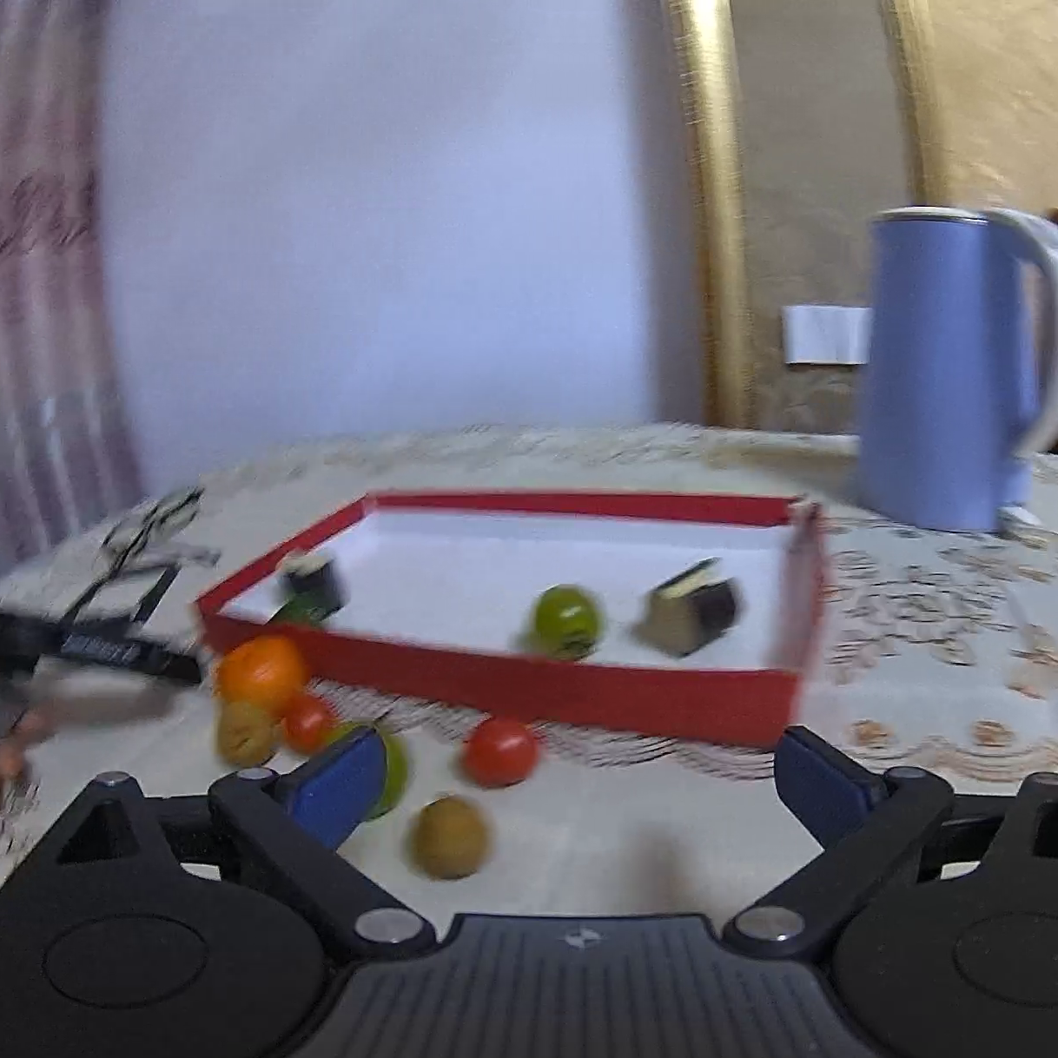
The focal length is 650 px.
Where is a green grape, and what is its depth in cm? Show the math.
Location: (567, 619)
Edges: (530, 616), (604, 628)
Size in pixels = √((604 − 530)² + (628 − 616)²) = 75 px
Actual size ≈ 3.3 cm
Distance = focal length × actual size / size in pixels = 650 × 3.3 / 75 = 28.6 cm
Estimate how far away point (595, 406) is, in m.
1.051
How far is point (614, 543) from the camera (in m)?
0.410
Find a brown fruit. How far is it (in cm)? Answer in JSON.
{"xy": [450, 836], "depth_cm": 17.8}
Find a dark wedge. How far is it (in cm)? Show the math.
Location: (693, 609)
Edges: (668, 580), (706, 645)
Size in pixels = √((706 − 668)² + (645 − 580)²) = 75 px
Actual size ≈ 3.4 cm
Distance = focal length × actual size / size in pixels = 650 × 3.4 / 75 = 29.5 cm
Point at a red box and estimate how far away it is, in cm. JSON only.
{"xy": [676, 696], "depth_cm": 22.9}
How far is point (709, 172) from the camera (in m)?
0.787
